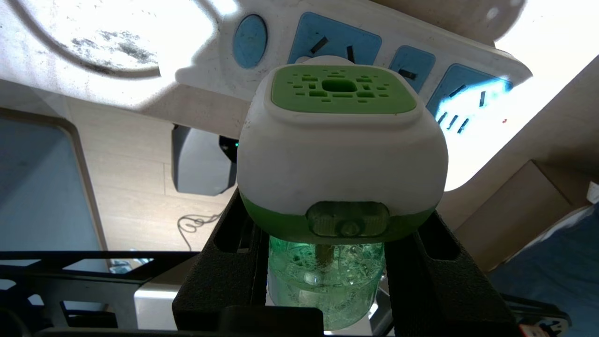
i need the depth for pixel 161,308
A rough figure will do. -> ~33 cm
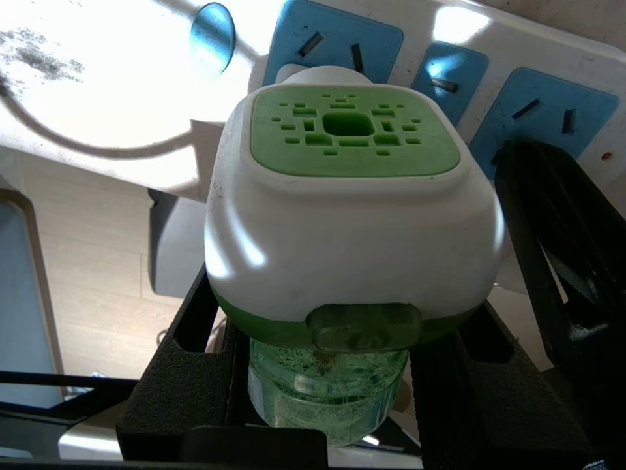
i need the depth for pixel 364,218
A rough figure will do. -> ~7 cm
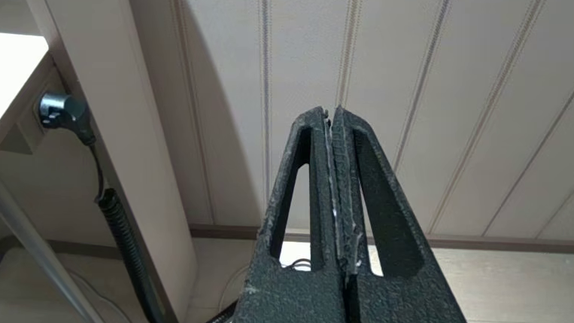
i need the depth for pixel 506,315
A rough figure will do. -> ~104 cm
